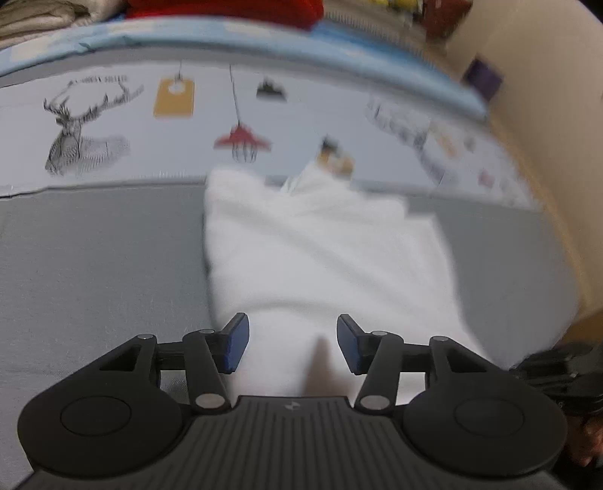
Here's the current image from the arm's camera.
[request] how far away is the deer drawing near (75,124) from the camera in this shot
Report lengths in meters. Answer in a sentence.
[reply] Along the camera's viewing axis, the deer drawing near (75,124) is 0.269m out.
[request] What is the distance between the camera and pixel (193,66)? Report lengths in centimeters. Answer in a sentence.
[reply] The z-distance from the camera to pixel (193,66) is 40.7cm.
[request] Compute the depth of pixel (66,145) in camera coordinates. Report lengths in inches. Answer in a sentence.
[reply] Pixel (66,145) has a depth from the camera of 9.9in.
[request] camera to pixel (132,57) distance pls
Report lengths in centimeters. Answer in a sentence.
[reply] From where the picture was taken, pixel (132,57) is about 37.5cm away.
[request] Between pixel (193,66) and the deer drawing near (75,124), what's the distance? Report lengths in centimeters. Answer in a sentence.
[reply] The 3D distance between pixel (193,66) and the deer drawing near (75,124) comes to 24.5cm.
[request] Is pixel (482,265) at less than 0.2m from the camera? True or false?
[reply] false
